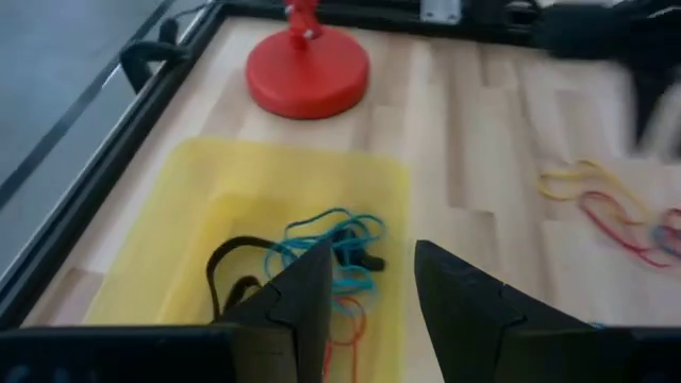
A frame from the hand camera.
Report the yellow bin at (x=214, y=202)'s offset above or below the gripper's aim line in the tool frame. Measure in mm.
60 down
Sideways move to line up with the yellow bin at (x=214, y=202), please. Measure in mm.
130 to the left
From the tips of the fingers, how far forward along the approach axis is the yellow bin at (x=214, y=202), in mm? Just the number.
200
